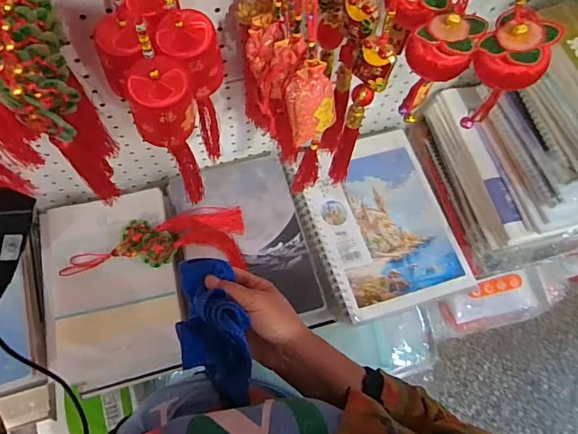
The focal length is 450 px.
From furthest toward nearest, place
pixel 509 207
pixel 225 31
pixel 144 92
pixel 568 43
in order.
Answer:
pixel 509 207
pixel 568 43
pixel 225 31
pixel 144 92

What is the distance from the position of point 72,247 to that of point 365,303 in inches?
17.44

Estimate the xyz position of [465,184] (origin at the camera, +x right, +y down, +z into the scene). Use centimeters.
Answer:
(27.3, -5.0, 72.2)

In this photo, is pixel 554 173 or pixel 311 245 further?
pixel 311 245

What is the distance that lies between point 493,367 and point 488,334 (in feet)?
0.33

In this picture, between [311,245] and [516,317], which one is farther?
[516,317]

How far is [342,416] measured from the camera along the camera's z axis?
1.149 feet

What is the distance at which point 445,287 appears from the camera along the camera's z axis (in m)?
0.70

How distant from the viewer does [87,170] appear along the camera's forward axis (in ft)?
1.30

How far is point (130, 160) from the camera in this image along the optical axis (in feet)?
2.12

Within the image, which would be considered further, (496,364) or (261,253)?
(496,364)

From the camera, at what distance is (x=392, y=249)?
0.70 metres

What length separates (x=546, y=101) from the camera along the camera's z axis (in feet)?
1.89

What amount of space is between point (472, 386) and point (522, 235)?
945 millimetres

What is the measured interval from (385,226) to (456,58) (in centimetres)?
36.8

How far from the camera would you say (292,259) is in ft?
2.17

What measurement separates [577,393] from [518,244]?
43.19 inches

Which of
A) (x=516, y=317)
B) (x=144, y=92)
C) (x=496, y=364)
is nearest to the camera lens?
(x=144, y=92)

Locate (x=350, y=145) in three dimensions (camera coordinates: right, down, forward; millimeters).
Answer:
(71, -83, 530)

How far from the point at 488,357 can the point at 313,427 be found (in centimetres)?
130.1

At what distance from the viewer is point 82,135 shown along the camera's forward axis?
15.06 inches

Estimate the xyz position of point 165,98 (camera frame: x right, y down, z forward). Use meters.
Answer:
(-0.091, -0.087, 0.323)

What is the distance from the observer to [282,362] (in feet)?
1.49
